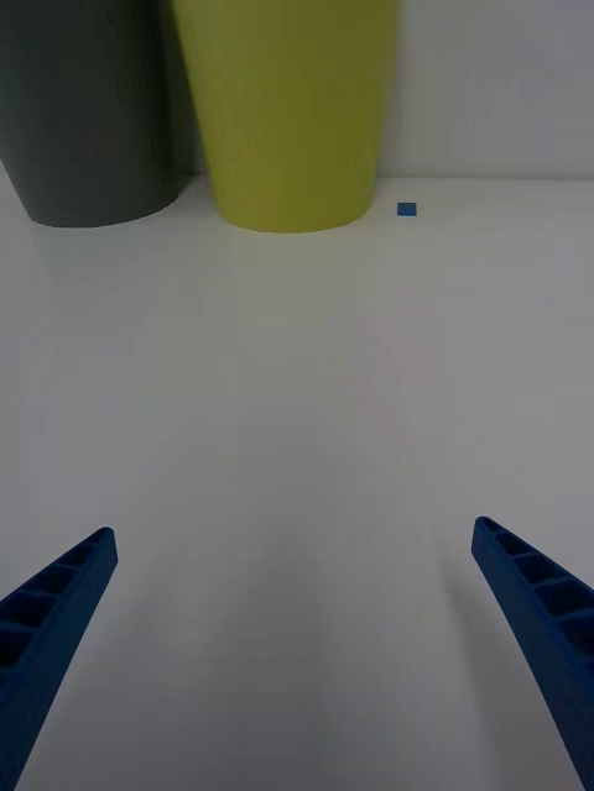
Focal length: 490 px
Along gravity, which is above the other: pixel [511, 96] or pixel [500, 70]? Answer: pixel [500, 70]
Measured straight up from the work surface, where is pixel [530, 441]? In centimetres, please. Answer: 0
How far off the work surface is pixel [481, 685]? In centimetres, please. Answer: 0
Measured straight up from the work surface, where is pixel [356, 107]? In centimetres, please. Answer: 10
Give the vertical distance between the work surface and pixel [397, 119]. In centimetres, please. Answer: 6
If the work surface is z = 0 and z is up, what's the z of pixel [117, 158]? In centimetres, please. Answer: 6
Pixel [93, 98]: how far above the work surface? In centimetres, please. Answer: 11
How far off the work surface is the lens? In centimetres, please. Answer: 17
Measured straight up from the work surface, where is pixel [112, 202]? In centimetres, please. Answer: 2
